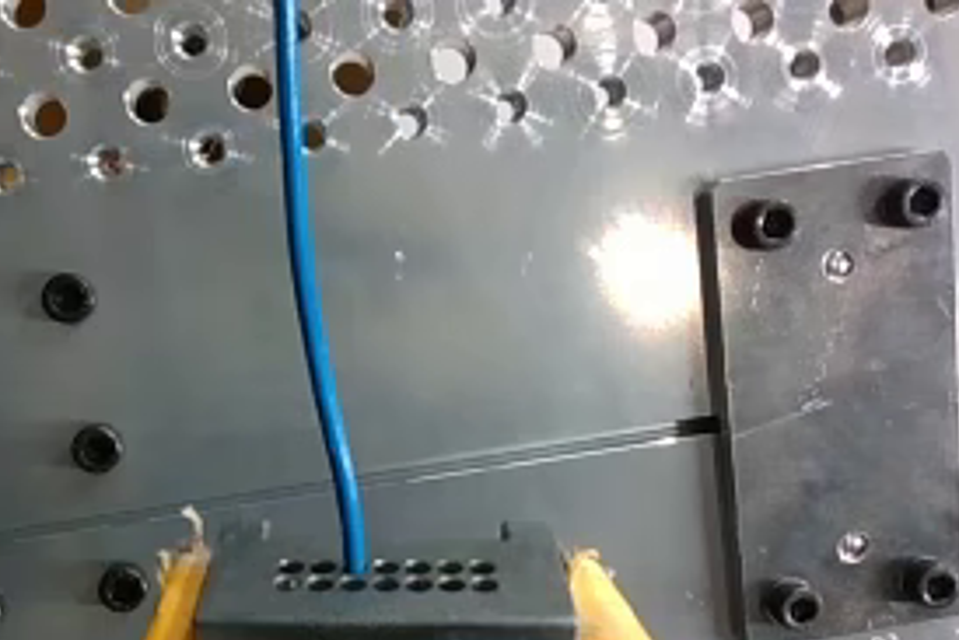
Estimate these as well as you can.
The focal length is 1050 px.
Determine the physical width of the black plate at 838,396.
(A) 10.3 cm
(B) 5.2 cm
(B)
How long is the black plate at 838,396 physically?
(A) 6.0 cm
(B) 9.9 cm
(B)
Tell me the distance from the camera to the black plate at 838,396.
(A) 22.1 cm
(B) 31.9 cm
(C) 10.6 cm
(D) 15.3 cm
(A)
